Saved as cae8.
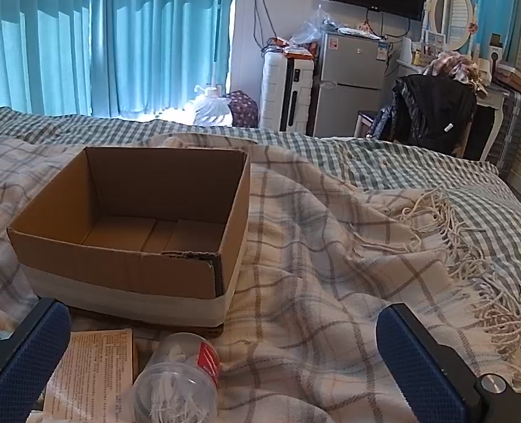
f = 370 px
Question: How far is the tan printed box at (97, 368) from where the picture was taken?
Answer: approximately 262 millimetres

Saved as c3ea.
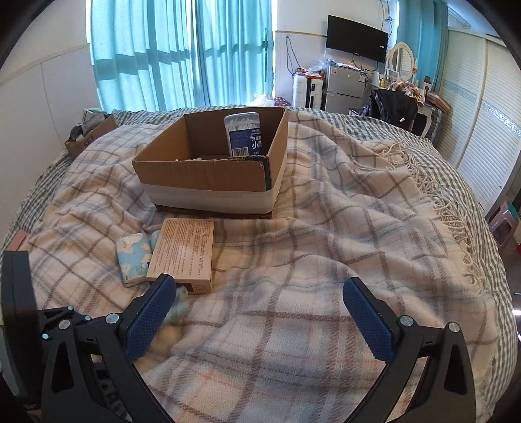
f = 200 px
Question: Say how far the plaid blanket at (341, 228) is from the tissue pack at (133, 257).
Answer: approximately 273 millimetres

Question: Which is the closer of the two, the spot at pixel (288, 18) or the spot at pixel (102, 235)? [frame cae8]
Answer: the spot at pixel (102, 235)

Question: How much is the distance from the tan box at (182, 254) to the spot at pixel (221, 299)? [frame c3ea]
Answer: approximately 71 millimetres

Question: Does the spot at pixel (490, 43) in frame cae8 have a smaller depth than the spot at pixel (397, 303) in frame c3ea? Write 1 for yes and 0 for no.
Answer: 0

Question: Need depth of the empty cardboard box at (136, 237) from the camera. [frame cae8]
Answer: approximately 460 millimetres

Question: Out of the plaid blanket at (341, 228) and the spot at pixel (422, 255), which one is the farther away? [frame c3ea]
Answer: the plaid blanket at (341, 228)

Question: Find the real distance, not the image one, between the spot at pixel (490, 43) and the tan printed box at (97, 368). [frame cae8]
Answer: approximately 3039 millimetres

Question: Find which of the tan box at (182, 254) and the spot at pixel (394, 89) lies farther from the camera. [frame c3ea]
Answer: the spot at pixel (394, 89)

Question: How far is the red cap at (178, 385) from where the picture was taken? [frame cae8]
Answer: approximately 243 millimetres

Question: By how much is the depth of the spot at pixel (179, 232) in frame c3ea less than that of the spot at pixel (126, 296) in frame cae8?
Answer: 68 millimetres

